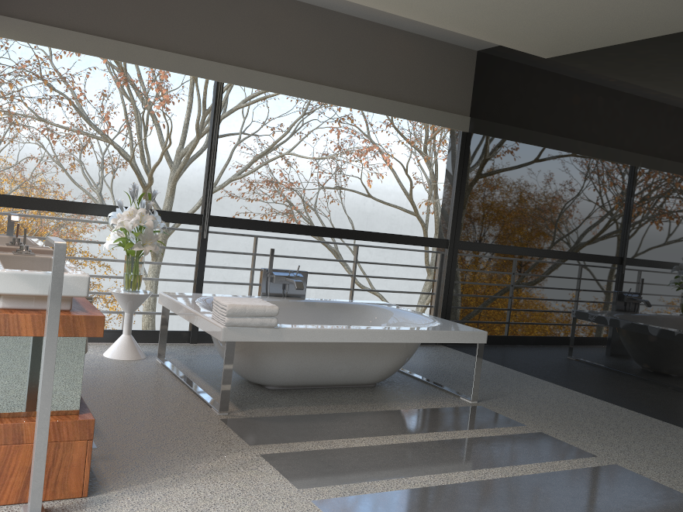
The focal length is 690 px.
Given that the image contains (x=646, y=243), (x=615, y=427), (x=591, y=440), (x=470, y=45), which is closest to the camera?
(x=591, y=440)

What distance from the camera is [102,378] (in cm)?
436

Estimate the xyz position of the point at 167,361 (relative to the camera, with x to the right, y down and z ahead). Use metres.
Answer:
(-1.25, 0.76, 4.93)

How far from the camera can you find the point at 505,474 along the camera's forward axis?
3450 mm

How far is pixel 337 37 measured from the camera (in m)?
6.10

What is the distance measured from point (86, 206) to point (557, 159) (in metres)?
3.88

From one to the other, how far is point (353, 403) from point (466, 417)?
723 mm

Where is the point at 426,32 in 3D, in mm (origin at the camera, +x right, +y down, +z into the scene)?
(795, -2103, 6447)

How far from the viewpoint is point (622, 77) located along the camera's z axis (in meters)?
5.39

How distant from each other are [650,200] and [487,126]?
1989 mm

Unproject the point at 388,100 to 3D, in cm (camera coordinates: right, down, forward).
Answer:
(44, -146, 642)

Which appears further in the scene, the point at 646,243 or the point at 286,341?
the point at 646,243

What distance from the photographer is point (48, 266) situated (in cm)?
313

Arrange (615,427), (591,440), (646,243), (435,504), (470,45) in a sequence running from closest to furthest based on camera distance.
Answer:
(435,504)
(591,440)
(615,427)
(646,243)
(470,45)

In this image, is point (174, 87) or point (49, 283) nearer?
point (49, 283)

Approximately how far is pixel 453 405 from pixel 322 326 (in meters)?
1.15

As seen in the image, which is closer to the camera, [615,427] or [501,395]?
[615,427]

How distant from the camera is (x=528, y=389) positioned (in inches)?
215

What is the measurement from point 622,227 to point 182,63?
3.66 meters

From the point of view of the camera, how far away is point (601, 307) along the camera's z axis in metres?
5.42

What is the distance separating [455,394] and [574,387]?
1247mm

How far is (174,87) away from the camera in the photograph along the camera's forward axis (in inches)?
280

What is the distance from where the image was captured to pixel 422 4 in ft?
16.3
